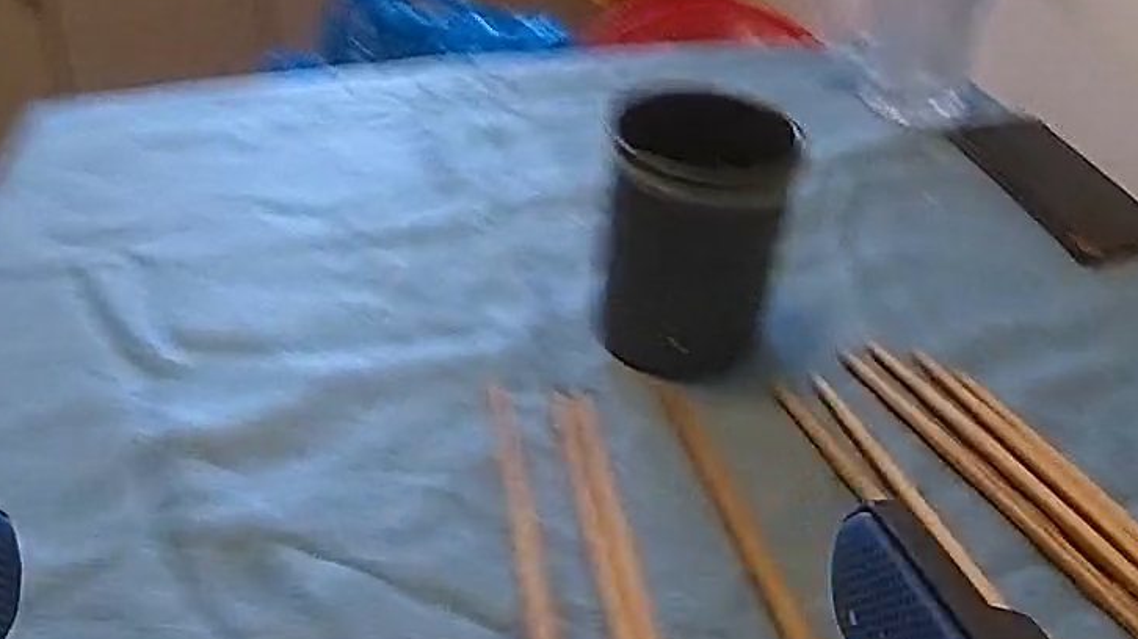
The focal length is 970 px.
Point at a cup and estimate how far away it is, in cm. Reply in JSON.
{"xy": [674, 177], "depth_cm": 34.8}
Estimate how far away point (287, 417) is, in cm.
38.7
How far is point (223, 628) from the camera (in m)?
0.295
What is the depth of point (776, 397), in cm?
38.2
